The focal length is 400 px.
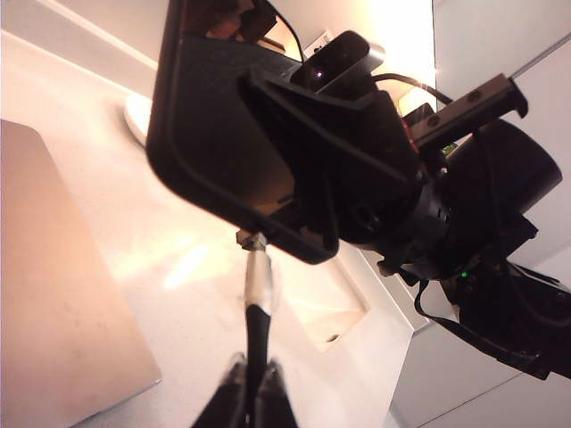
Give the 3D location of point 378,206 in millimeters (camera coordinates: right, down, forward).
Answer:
(45, -5, 213)

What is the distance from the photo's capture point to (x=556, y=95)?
1192 millimetres

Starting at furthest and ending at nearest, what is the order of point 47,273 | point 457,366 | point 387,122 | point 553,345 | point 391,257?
point 457,366 → point 553,345 → point 47,273 → point 391,257 → point 387,122

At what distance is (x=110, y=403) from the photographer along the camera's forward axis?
9.33 inches

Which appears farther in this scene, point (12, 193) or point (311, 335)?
point (311, 335)

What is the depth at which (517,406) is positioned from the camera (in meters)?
2.032

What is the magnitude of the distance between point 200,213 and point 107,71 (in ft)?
0.741

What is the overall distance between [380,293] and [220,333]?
0.732 meters

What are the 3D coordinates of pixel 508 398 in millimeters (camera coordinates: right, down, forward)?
(1088, 924, 2050)

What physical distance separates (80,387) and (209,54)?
0.196 meters

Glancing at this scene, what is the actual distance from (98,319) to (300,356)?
1.004 feet

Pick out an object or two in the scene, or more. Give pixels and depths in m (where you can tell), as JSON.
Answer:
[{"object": "charging cable", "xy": [256, 316]}, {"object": "phone", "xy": [224, 134], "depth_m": 0.135}]

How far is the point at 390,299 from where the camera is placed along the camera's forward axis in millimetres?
1128

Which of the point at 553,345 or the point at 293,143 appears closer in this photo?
the point at 293,143

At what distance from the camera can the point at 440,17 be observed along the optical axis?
0.796 metres

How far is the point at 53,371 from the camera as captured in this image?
221 mm

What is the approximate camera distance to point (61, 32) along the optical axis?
459mm

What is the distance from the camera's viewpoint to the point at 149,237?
41.0cm
